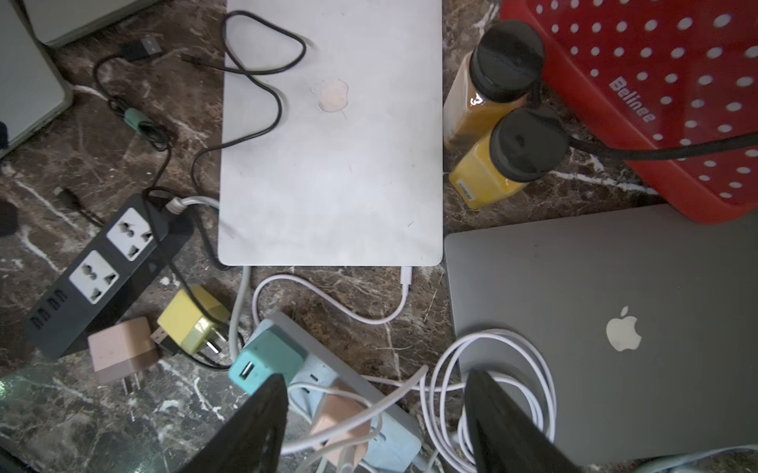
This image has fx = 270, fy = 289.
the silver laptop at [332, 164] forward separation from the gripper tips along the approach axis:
19.2 cm
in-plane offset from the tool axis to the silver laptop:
Left by 4.4 cm / up by 3.1 cm
